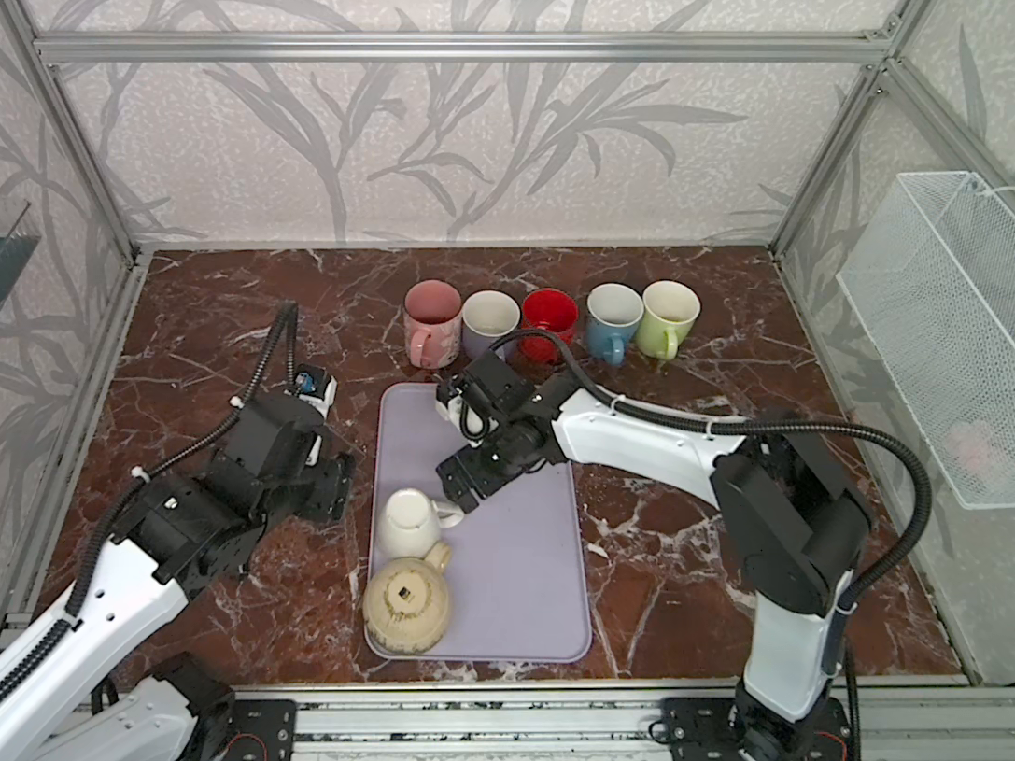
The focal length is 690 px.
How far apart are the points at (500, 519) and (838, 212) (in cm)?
76.4
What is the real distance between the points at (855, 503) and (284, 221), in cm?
98.0
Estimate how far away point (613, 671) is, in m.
0.799
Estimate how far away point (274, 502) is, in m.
0.582
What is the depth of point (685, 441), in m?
0.552
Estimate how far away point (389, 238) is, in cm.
126.9
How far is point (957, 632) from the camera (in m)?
0.875
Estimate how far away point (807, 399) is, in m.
1.050
